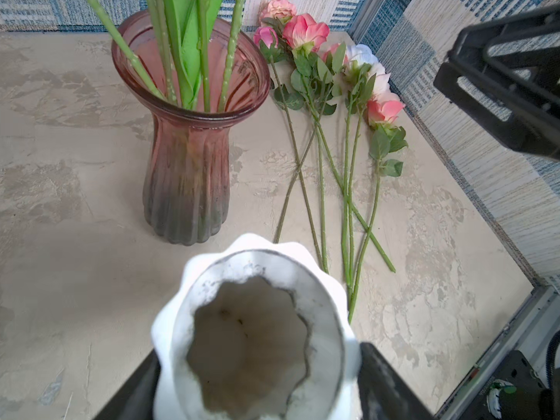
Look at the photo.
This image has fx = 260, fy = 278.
Q1. If this shot were printed on clear film and looked at from the back, would the vase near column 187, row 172 appear on the left or right of the rose near column 305, row 33?
A1. Right

Q2. Putting the vase into the spot the rose near column 305, row 33 currently occupies means moving it which way in the image, right or left?
A2. Right

